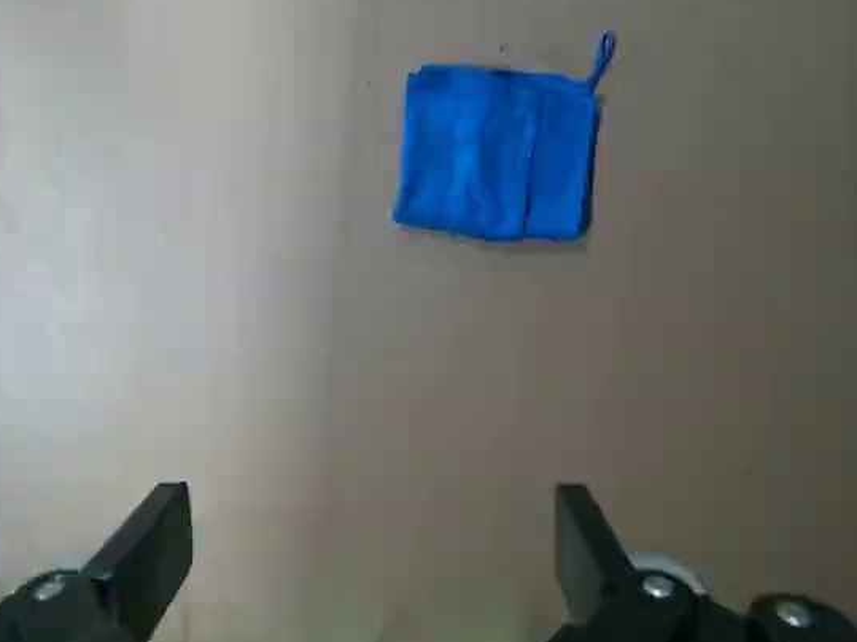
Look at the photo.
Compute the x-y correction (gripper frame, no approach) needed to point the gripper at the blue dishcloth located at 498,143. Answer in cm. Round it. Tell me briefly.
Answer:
It's 9 centimeters right and 13 centimeters up.
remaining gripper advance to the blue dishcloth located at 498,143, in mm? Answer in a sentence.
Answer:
The along-axis distance from the fingertips to the blue dishcloth located at 498,143 works out to 420 millimeters.
